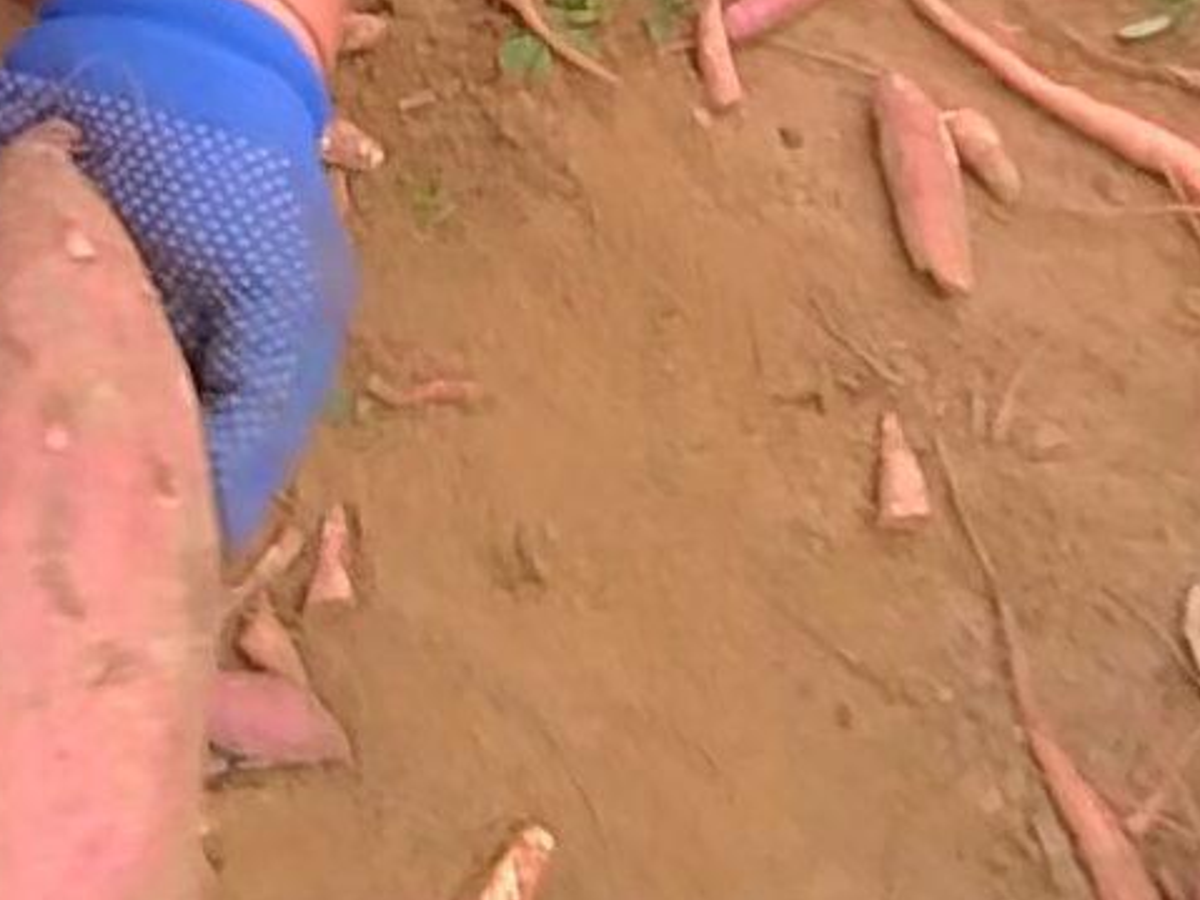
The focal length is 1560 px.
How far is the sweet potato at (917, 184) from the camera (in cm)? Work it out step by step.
Edges: (893, 71), (955, 297)
Physical size ≈ 8.7 cm
Size in pixels = sqrt((955 - 893)^2 + (297 - 71)^2) = 234 px
Depth = focal length * physical size / size in pixels = 1560 * 8.7 / 234 = 58.0 cm
